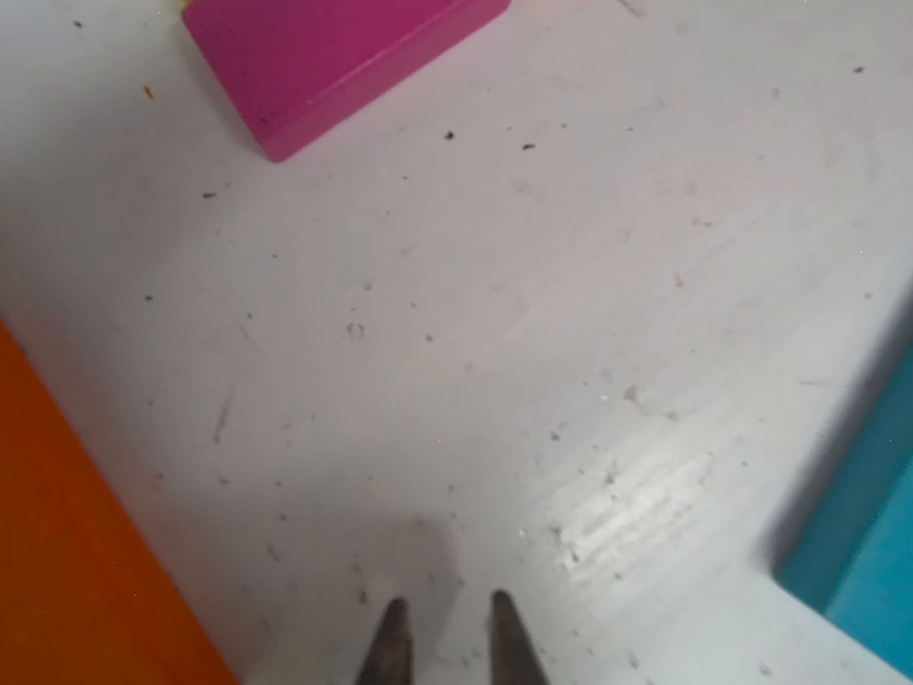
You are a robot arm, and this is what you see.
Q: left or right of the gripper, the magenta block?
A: Left
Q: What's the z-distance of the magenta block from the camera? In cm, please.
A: Approx. 9.9cm
